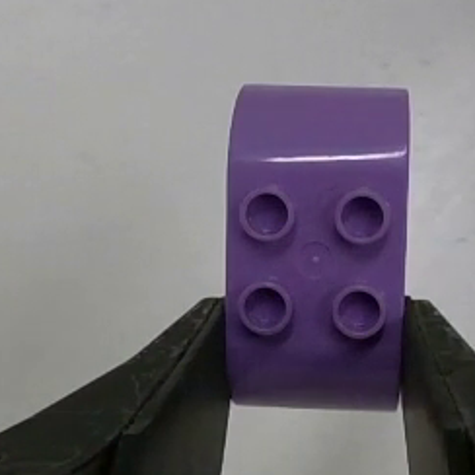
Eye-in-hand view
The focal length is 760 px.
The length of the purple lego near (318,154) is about 5.7 centimeters.
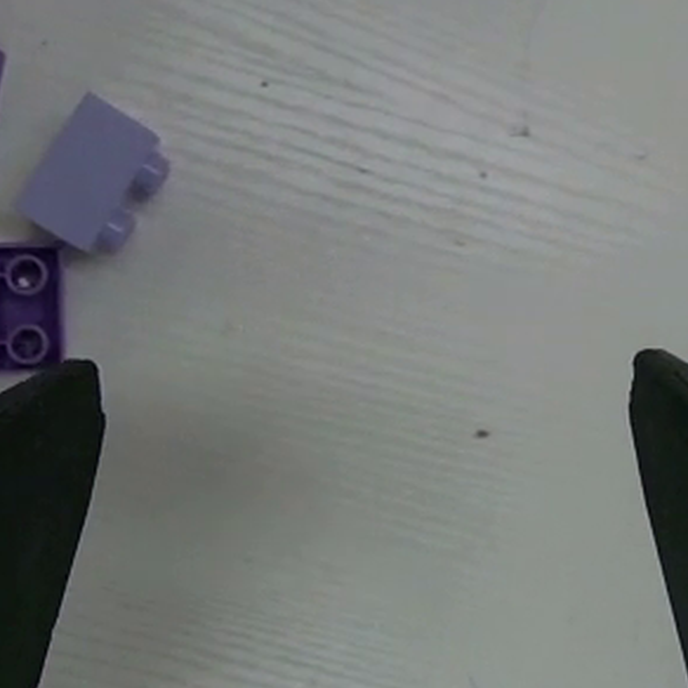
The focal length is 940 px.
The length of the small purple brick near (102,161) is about 3.1 centimeters.
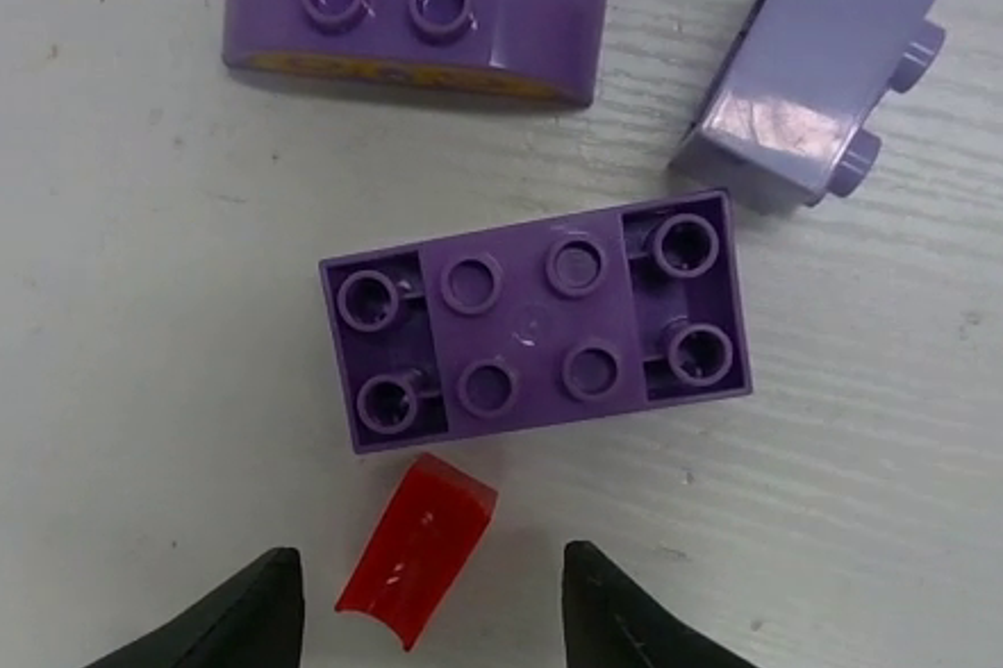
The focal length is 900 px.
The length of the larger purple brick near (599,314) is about 6.3 centimeters.
